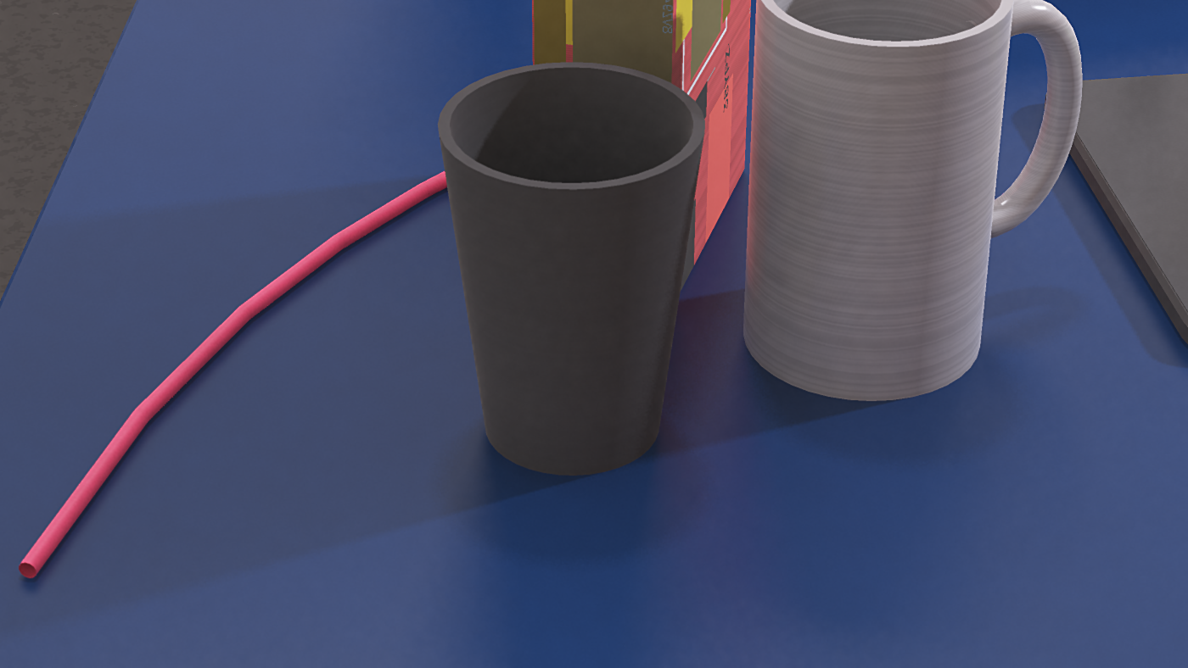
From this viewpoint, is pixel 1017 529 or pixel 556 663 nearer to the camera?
pixel 556 663

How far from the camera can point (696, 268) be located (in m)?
0.790

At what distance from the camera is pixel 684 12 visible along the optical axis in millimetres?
725

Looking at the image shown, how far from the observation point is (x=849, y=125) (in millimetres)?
687

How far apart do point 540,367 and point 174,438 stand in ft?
0.352

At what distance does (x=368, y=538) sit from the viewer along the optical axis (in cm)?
67.8

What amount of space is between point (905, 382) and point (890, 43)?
10.4cm

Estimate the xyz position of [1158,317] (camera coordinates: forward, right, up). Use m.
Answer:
(0.768, 0.163, 0.005)

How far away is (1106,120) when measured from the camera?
2.793ft

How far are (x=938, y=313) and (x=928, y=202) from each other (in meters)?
0.037

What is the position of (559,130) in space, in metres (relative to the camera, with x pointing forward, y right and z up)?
(0.705, -0.009, 0.054)

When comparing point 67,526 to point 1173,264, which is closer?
point 67,526

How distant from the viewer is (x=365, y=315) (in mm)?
767

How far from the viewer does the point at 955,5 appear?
2.384 ft

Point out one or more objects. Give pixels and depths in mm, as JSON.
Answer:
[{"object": "cup", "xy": [571, 253], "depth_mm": 655}]

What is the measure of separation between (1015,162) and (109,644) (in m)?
0.348

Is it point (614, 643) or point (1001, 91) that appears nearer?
point (614, 643)

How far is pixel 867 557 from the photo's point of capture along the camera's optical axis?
67.2 cm
